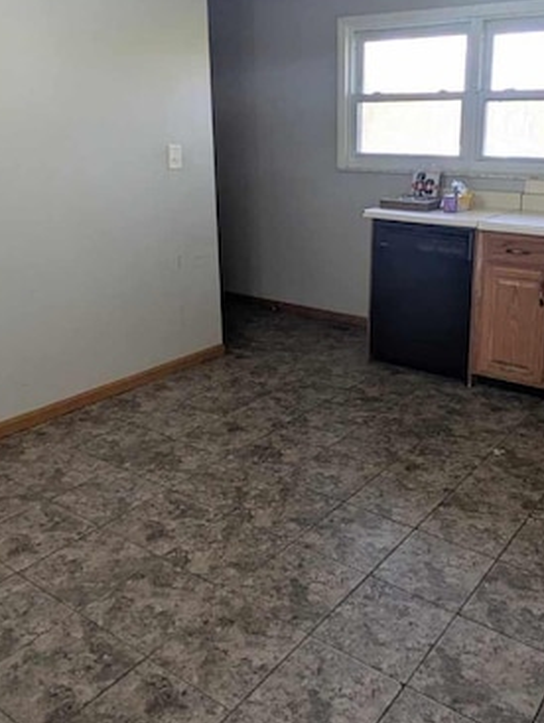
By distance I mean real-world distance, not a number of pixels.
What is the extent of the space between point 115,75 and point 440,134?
1963mm

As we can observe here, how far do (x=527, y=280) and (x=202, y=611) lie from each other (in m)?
2.17

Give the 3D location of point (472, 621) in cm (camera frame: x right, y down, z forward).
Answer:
(61, 75, 200)

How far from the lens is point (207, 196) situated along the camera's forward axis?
3.92m

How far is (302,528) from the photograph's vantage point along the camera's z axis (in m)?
2.47

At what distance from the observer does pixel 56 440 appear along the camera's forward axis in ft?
10.6

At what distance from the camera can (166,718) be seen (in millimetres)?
1784

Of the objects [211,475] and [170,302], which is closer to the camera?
[211,475]

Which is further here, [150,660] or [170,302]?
[170,302]

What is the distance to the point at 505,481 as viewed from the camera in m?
2.67

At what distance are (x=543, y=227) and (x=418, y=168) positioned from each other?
1.23 metres

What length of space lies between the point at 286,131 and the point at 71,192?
1.95 metres

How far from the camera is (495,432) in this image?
3062 mm

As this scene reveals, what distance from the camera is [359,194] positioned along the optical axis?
4385mm

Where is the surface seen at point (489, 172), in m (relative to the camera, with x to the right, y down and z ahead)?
(1.33, -1.16, 3.72)

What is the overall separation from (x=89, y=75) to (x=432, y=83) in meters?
2.04

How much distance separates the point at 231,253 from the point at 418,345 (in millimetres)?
2162

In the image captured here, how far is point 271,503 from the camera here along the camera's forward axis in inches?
104

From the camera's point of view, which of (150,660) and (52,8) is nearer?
(150,660)

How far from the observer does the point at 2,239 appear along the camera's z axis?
121 inches

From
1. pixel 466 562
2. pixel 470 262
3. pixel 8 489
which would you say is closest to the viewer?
pixel 466 562

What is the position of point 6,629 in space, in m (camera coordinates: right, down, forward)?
(-0.74, 0.74, 2.12)

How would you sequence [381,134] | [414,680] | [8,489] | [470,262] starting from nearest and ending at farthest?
[414,680] < [8,489] < [470,262] < [381,134]
